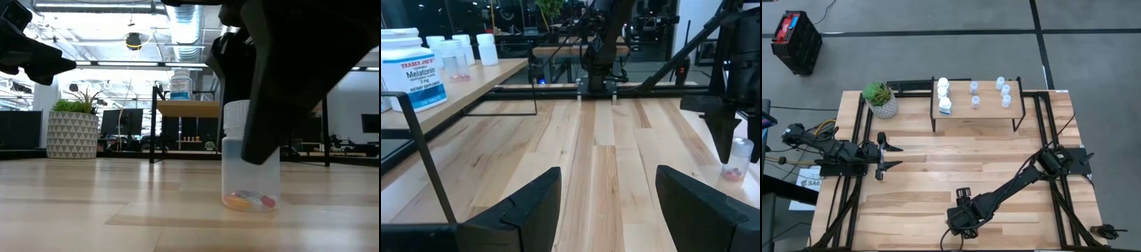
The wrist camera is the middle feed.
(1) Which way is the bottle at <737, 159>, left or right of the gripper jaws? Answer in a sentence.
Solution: To bring the tool in line with the bottle at <737, 159>, nudge it right.
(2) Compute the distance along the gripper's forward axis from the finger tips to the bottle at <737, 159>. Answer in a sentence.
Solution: Projected onto the approach axis, the distance from the fingertips to the bottle at <737, 159> comes to 0.229 m.
